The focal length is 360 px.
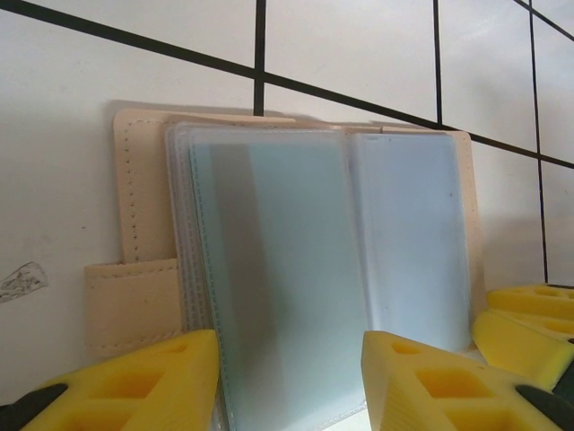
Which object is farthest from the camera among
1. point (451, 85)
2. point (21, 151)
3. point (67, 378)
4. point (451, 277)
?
point (451, 85)

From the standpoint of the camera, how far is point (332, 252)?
0.404ft

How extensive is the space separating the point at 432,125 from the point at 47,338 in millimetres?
173

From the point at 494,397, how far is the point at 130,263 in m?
0.09

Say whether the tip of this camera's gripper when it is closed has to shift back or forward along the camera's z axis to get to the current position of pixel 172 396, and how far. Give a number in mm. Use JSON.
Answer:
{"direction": "back", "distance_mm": 32}

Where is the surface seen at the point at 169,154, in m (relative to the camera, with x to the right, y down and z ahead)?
(-0.034, -0.018, 0.104)

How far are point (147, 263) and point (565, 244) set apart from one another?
0.26 metres

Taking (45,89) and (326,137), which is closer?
(45,89)

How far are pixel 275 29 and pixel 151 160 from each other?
68mm

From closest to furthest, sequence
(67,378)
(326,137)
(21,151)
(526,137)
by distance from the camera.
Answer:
1. (67,378)
2. (21,151)
3. (326,137)
4. (526,137)

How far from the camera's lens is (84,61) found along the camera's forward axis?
96mm

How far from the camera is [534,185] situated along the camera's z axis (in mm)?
219

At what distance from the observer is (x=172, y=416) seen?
0.06 meters

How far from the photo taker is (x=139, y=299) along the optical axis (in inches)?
3.87

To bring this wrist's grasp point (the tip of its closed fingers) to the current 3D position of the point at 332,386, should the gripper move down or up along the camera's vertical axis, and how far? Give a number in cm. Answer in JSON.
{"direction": "down", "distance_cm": 2.3}

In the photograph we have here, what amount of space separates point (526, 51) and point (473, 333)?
18.5 centimetres

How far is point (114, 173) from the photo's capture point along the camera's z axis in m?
0.10

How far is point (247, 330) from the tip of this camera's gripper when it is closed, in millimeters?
16

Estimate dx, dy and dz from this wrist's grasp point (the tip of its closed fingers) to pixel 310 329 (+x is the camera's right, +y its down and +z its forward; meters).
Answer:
(0.007, 0.002, 0.023)

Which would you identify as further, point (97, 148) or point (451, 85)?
point (451, 85)

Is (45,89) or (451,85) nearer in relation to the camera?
(45,89)

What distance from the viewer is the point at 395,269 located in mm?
141

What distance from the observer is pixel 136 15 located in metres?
0.10

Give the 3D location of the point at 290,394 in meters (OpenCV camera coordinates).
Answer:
(0.002, 0.056, 0.111)

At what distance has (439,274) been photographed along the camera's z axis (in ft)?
0.51

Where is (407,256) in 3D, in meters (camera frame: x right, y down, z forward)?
(0.050, 0.016, 0.145)
